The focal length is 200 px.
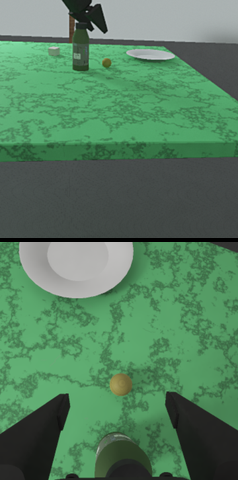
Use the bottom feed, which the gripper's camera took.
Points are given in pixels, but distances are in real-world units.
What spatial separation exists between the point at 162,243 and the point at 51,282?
0.175m

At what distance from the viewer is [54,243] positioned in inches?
11.22

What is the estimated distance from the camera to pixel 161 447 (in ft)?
0.777

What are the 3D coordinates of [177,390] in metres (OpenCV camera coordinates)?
(0.073, 0.037, 0.255)

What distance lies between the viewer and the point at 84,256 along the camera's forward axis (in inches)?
11.18

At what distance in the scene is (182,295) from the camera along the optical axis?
0.288 m

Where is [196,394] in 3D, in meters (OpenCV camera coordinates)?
(0.096, 0.042, 0.255)

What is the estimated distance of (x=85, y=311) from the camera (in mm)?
269

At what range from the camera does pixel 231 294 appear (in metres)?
0.295

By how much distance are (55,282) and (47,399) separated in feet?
0.489

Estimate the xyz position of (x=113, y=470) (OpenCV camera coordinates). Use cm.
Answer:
(-0.3, 6.4, 11.9)

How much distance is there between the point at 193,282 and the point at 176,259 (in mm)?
43

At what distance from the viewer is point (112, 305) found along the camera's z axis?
274 millimetres

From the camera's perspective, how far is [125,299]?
10.95 inches

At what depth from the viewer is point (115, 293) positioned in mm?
279
